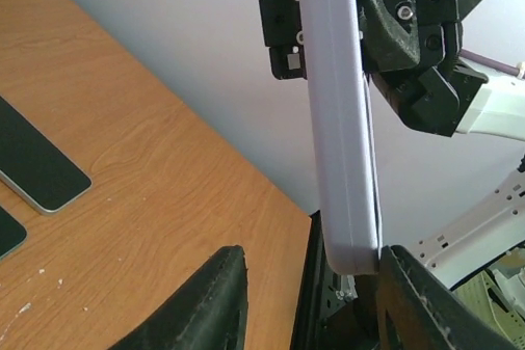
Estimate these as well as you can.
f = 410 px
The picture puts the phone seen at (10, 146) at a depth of 39.9 cm.
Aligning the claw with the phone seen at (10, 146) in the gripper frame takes 29.6 cm left and 11.7 cm down.
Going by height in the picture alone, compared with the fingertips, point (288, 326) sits lower.
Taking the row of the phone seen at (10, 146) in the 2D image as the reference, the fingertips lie below it.
